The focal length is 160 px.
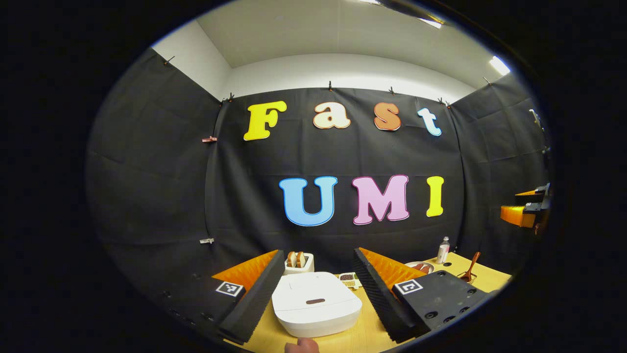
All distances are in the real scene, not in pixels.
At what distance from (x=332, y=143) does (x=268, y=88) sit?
782 mm

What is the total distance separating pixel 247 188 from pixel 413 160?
1.10m

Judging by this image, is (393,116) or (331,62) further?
(331,62)

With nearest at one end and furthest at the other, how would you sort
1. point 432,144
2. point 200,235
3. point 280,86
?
point 200,235 → point 432,144 → point 280,86

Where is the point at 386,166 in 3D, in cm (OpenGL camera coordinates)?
(44.9, 8.7, -89.2)

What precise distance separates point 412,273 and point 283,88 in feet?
4.48

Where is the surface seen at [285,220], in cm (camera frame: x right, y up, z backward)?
(-16.7, -28.0, -89.2)

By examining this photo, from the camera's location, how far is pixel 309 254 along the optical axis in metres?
0.77

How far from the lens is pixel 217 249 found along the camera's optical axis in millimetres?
827

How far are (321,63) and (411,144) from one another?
1.16 meters

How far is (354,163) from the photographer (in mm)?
920

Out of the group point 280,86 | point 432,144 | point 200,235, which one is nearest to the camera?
point 200,235

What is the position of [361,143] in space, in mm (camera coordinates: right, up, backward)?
(300, 253, -929)

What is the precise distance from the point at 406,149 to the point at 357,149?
0.34 meters

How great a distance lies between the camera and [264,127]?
3.225ft

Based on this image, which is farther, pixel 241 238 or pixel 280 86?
pixel 280 86

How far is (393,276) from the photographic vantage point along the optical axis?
79 millimetres

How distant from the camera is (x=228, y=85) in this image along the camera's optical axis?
1.07 m

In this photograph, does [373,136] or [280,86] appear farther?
[280,86]

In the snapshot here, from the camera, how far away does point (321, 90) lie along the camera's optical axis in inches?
40.47

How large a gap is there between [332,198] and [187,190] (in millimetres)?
890

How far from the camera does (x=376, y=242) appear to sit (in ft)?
2.73

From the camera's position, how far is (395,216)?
0.84 m
